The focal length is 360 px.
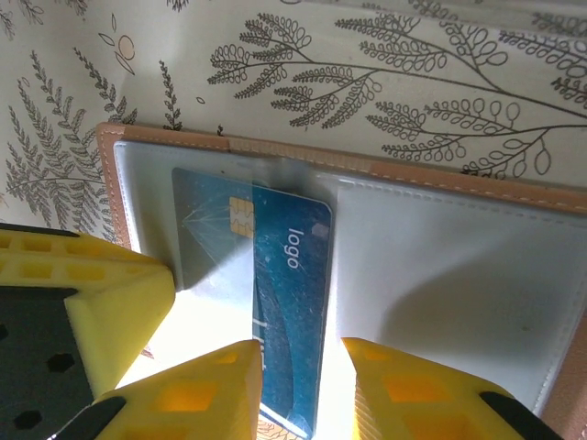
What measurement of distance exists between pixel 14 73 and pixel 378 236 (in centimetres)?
16.8

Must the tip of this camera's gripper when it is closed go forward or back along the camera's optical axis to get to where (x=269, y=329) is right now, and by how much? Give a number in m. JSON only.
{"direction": "forward", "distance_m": 0.023}

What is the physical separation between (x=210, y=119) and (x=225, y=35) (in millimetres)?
24

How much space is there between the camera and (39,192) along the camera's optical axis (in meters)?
0.176

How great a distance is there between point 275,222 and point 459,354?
2.31 inches

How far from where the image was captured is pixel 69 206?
0.167 m

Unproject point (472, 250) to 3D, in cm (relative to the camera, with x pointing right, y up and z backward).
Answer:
(4.0, -0.7, -8.0)

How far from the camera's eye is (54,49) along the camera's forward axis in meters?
0.133

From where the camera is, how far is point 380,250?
0.090 meters

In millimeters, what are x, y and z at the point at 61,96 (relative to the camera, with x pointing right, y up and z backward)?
(-93, 49, -141)

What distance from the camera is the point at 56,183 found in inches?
6.51

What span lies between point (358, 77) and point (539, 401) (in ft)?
0.290

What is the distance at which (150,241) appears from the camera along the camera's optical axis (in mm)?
134

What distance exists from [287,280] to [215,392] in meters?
0.043

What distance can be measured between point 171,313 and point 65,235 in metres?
0.049

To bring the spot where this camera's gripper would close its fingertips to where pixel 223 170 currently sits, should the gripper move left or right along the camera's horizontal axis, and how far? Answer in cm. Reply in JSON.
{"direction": "left", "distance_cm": 2.3}

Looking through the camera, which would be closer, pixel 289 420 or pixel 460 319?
pixel 460 319

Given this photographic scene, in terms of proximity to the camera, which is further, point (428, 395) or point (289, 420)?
point (289, 420)

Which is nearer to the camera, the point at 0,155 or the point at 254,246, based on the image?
the point at 254,246

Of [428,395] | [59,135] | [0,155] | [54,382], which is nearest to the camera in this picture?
[428,395]

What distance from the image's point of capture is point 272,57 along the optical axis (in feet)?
0.299

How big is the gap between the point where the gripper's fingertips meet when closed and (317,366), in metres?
0.022

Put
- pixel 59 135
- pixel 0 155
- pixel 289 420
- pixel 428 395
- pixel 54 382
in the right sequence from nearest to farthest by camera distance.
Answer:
pixel 428 395 < pixel 54 382 < pixel 289 420 < pixel 59 135 < pixel 0 155

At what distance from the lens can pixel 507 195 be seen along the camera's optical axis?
7.4cm

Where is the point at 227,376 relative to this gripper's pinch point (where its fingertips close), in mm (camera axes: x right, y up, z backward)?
(-15, 5, 23)

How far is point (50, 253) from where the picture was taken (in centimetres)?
11.0

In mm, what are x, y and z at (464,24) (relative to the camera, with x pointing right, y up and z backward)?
(33, 38, -69)
